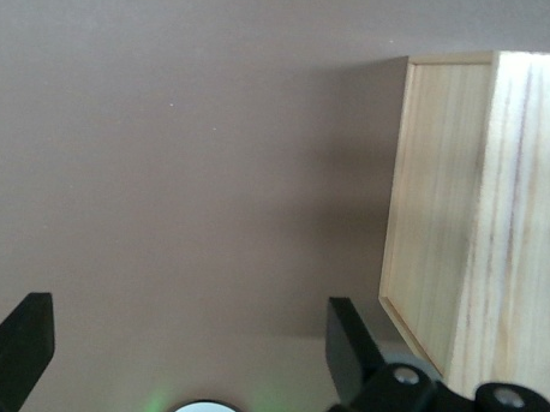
Laterally, the block lies away from the gripper tips by 266 mm right.
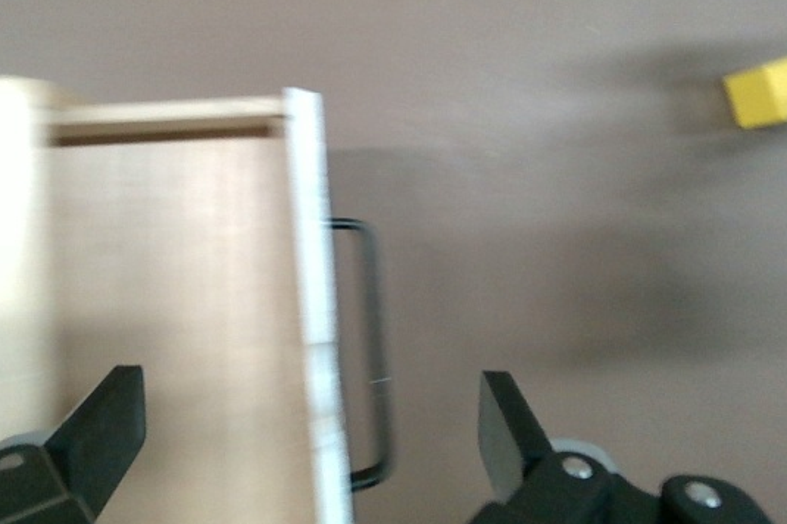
Laterally, the thin black handle lies away from the gripper tips by 33 mm right.
